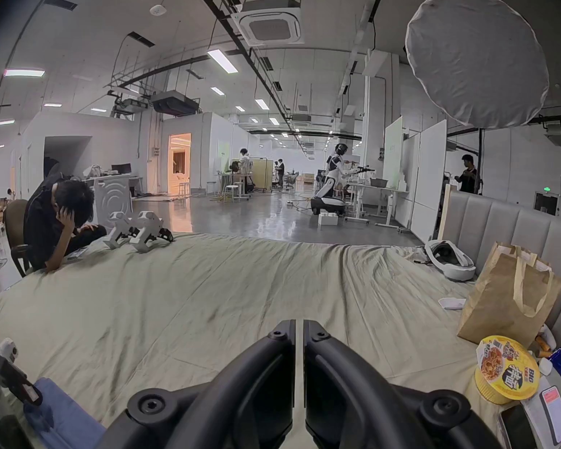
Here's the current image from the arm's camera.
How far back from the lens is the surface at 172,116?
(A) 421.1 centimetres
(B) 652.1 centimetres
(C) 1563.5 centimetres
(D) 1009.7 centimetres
(B)
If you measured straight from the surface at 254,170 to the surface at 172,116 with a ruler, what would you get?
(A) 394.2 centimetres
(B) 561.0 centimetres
(A)
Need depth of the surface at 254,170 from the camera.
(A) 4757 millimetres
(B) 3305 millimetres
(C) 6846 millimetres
(C)
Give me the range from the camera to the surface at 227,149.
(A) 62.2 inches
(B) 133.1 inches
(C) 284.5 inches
(C)
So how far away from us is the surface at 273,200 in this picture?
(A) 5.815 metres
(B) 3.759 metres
(A)
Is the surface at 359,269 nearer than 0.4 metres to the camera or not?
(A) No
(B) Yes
(A)
